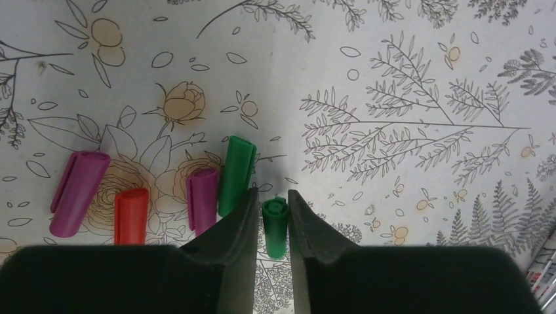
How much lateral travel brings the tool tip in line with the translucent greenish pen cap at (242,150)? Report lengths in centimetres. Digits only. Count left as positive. 1.5
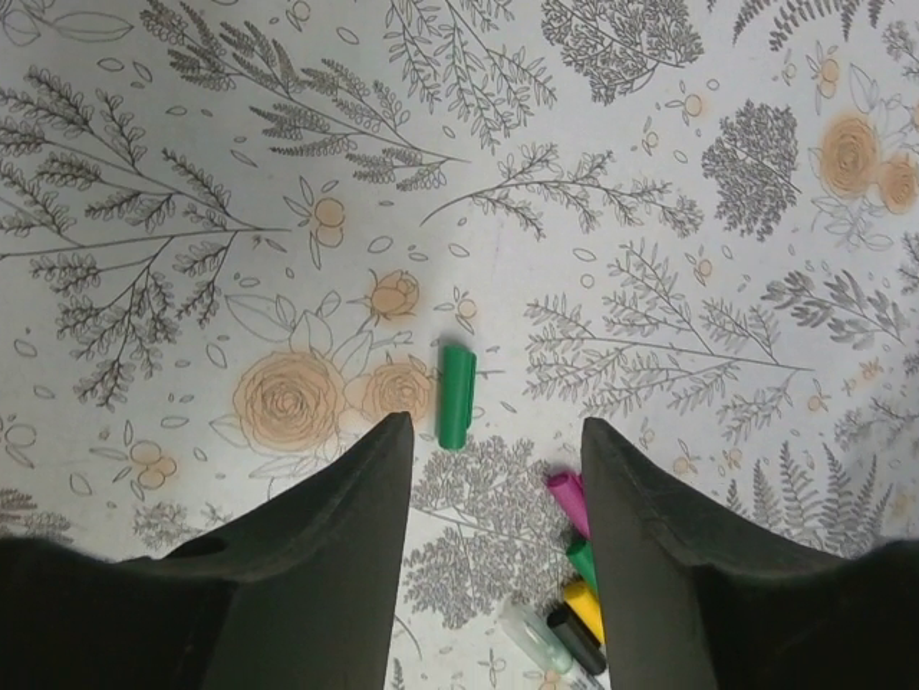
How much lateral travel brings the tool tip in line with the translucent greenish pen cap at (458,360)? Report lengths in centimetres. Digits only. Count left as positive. 1.8
